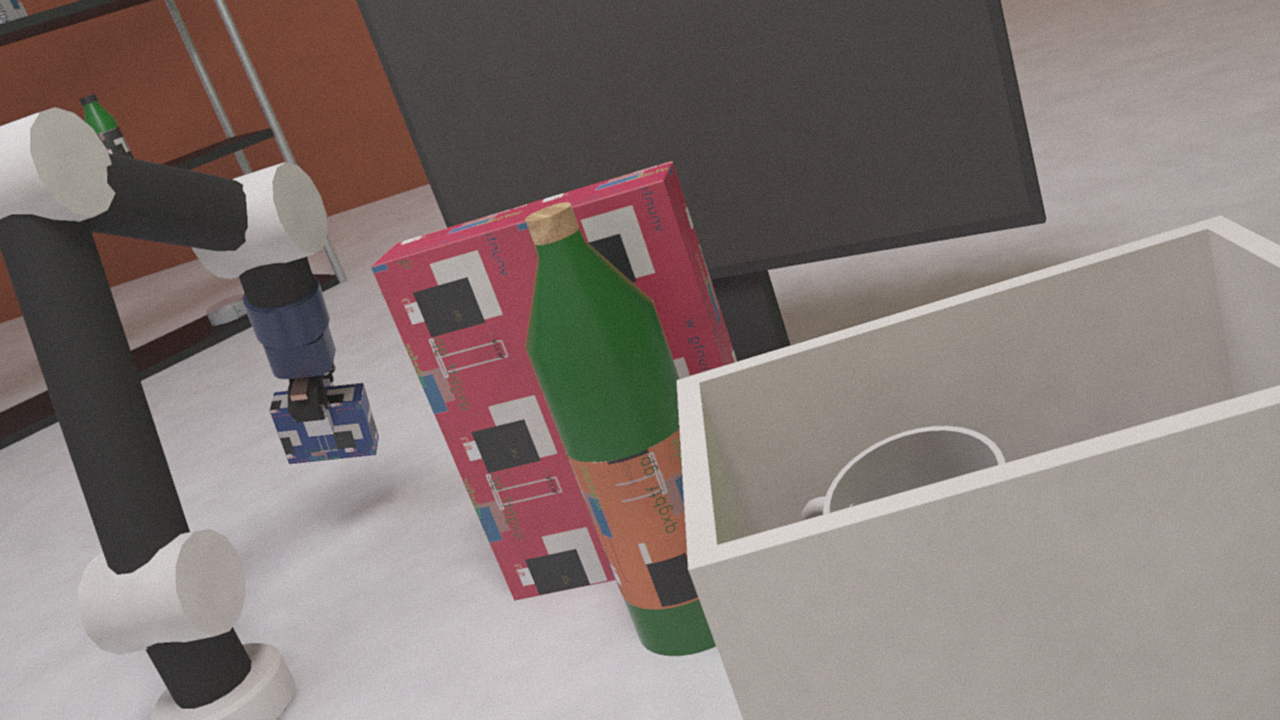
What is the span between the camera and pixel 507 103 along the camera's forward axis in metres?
1.092

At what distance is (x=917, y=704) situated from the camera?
18.53 inches

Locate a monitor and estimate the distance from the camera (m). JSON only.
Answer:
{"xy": [734, 118], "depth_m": 1.004}

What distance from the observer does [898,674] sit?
1.527 ft

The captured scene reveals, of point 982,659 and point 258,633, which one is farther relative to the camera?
point 258,633

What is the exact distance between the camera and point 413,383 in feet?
5.068

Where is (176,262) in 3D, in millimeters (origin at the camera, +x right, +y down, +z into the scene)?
(-1355, -285, 3335)

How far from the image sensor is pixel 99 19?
3088 millimetres

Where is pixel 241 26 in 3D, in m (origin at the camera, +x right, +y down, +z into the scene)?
(-1.073, -0.898, 3.073)

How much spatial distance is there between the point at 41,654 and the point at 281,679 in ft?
1.313

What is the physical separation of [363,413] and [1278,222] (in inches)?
35.79

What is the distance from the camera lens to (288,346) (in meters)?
1.019

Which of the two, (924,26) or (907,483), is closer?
(907,483)

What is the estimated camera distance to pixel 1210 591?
451 mm

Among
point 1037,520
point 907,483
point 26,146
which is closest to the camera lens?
point 1037,520

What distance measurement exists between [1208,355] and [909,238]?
0.394 m

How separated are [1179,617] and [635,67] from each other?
708mm

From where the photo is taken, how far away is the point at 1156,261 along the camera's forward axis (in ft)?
1.958
